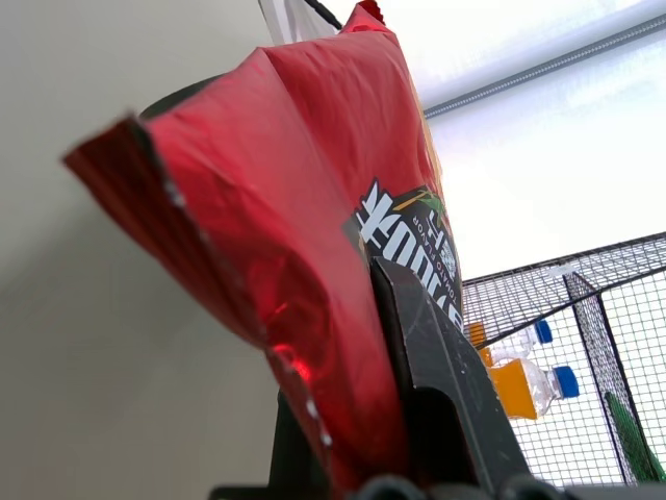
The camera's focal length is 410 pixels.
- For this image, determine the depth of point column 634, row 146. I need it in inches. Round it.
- 30 in
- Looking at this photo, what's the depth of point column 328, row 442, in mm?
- 64 mm
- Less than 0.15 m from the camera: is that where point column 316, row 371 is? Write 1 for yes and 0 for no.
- 1
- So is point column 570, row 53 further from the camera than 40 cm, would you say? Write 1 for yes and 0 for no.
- 1
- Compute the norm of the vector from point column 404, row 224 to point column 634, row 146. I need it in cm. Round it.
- 88 cm
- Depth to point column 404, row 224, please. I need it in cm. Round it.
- 12 cm
